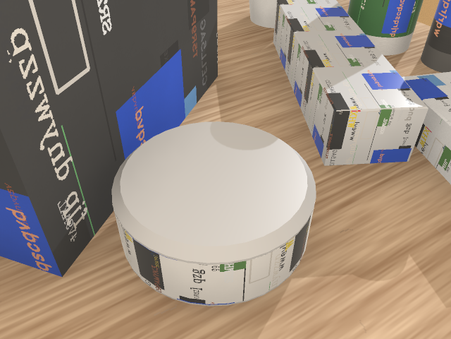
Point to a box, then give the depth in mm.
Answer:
(345, 85), 227 mm

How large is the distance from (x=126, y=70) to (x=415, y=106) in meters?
0.14

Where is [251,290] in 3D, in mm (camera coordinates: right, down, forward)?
(10, 46, 158)

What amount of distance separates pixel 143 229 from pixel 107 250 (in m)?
0.04

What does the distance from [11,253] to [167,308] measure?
0.235 ft

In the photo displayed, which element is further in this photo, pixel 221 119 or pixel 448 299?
pixel 221 119

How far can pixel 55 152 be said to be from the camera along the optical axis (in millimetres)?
152

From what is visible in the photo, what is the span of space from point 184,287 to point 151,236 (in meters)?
0.02

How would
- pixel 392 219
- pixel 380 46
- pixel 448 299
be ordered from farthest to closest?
pixel 380 46 → pixel 392 219 → pixel 448 299

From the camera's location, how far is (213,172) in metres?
0.17

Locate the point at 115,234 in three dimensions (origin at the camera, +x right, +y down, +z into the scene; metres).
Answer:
(-0.051, 0.030, 0.193)

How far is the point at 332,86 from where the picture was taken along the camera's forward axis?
0.742 ft

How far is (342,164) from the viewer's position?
9.12 inches

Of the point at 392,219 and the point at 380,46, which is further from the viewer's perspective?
the point at 380,46

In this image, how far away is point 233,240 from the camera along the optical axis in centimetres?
14.5

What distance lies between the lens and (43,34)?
133mm

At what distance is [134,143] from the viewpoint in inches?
8.21

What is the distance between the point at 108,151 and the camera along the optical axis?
0.19 m
